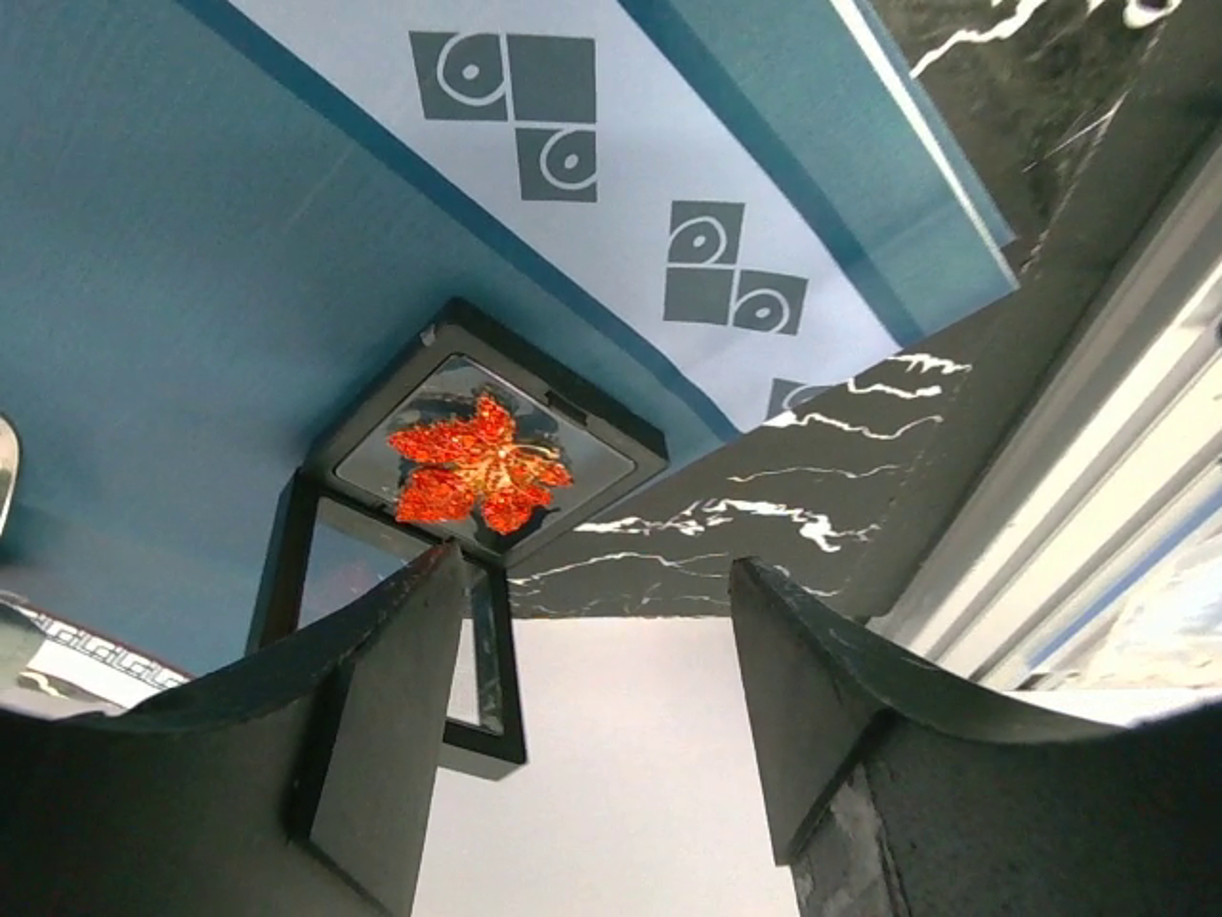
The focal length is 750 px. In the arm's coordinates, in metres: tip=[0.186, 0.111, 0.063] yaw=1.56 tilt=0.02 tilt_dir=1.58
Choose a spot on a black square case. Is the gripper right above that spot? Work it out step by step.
Black square case: pixel (621, 446)
Spot straight below the gripper: (602, 394)
Offset right in the image ≈ 0.005 m
Offset up in the image ≈ -0.013 m
Image right, in the arm's axes = (cos(yaw), sin(yaw)) = (cos(1.56), sin(1.56)) = (0.011, 1.000)
Image up, in the arm's axes = (-sin(yaw), cos(yaw)) = (-1.000, 0.011)
Move = offset right × image right + offset up × image up = 0.005 × (0.011, 1.000) + (-0.013) × (-1.000, 0.011) = (0.013, 0.005) m
New position = tip + move = (0.186, 0.111) + (0.013, 0.005) = (0.199, 0.116) m
Length of the move = √(0.013² + 0.005²) = 0.014 m
Lined up (within 0.02 m)? 0.014 < 0.02, so yes
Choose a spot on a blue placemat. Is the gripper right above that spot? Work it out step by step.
Blue placemat: pixel (212, 308)
Spot straight below the gripper: (602, 394)
Offset right in the image ≈ -0.085 m
Offset up in the image ≈ 0.024 m
Image right, in the arm's axes = (cos(yaw), sin(yaw)) = (cos(1.56), sin(1.56)) = (0.011, 1.000)
Image up, in the arm's axes = (-sin(yaw), cos(yaw)) = (-1.000, 0.011)
Move = offset right × image right + offset up × image up = -0.085 × (0.011, 1.000) + 0.024 × (-1.000, 0.011) = (-0.025, -0.085) m
New position = tip + move = (0.186, 0.111) + (-0.025, -0.085) = (0.161, 0.026) m
Length of the move = √((-0.025)² + (-0.085)²) = 0.089 m
Lined up (within 0.02 m)? 0.089 ≥ 0.02, so no
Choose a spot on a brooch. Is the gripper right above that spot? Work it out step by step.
Brooch: pixel (480, 465)
Spot straight below the gripper: (602, 394)
Offset right in the image ≈ -0.030 m
Offset up in the image ≈ -0.014 m
Image right, in the arm's axes = (cos(yaw), sin(yaw)) = (cos(1.56), sin(1.56)) = (0.011, 1.000)
Image up, in the arm's axes = (-sin(yaw), cos(yaw)) = (-1.000, 0.011)
Move = offset right × image right + offset up × image up = -0.030 × (0.011, 1.000) + (-0.014) × (-1.000, 0.011) = (0.014, -0.030) m
New position = tip + move = (0.186, 0.111) + (0.014, -0.030) = (0.200, 0.081) m
Length of the move = √(0.014² + (-0.030)²) = 0.033 m
Lined up (within 0.02 m)? 0.033 ≥ 0.02, so no
